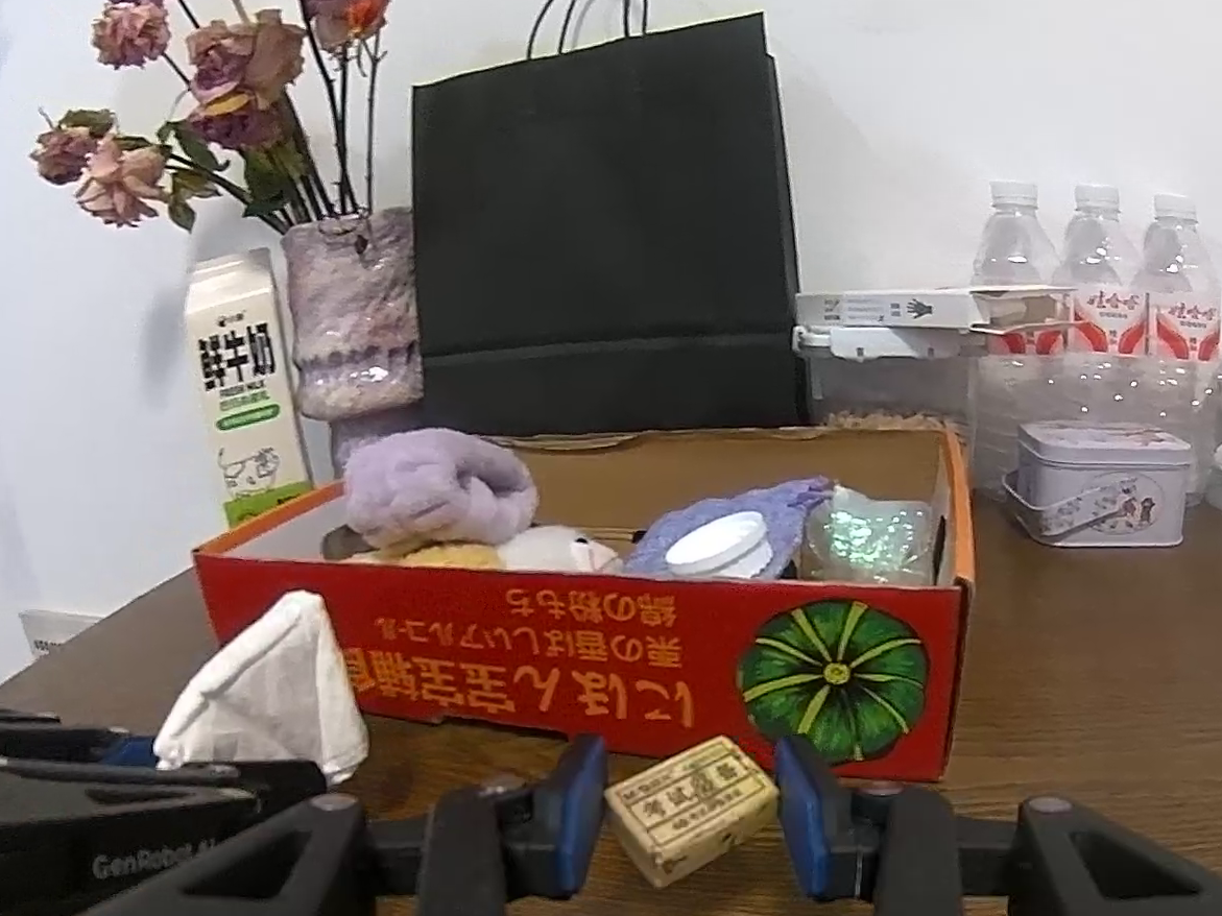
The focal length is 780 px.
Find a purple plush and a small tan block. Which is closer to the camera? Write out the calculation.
Purple plush: at (425, 483), depth: about 29.3 cm
Small tan block: at (702, 799), depth: about 13.7 cm
Comparison: 13.7 < 29.3
Closer: small tan block
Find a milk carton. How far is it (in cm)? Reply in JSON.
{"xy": [233, 318], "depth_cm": 47.2}
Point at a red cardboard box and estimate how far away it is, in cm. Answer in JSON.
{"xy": [663, 667], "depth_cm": 24.7}
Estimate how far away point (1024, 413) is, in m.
0.481
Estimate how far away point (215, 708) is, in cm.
17.4
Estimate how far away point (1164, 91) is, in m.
0.412
